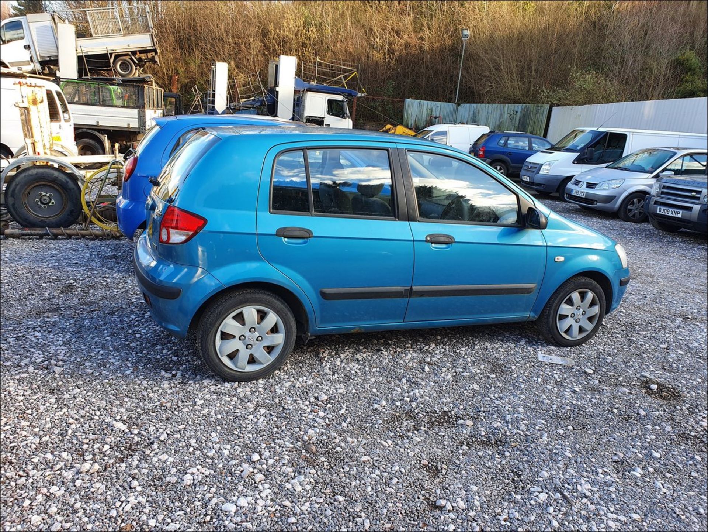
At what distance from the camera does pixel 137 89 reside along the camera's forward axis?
54.6ft

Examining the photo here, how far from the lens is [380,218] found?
3.67 meters

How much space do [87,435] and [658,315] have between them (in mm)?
5448

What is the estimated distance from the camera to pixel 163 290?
11.0 ft

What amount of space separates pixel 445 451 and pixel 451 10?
106 ft

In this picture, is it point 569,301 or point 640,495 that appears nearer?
point 640,495

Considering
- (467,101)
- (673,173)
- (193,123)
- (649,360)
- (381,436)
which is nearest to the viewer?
(381,436)

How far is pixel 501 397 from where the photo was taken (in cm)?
364

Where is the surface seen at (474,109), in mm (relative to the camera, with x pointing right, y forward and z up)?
(6363, 27438, 8238)

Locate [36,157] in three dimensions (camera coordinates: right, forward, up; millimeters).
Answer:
(-4385, 7195, 1503)

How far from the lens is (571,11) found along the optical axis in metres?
27.0

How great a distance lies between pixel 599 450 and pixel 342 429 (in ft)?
5.12

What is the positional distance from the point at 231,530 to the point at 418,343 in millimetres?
2348

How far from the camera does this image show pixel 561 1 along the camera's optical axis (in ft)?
90.4

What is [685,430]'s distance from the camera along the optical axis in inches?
136

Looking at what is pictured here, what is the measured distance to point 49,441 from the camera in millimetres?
2924

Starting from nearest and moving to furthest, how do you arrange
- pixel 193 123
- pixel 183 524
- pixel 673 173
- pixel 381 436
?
1. pixel 183 524
2. pixel 381 436
3. pixel 193 123
4. pixel 673 173

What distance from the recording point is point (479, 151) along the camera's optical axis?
54.4 ft

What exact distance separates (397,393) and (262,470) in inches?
46.1

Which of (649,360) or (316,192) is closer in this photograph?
(316,192)

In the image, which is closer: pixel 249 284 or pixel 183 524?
pixel 183 524

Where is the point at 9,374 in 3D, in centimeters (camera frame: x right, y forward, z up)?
(-236, 357, -75)

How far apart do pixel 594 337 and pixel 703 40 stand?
2214cm
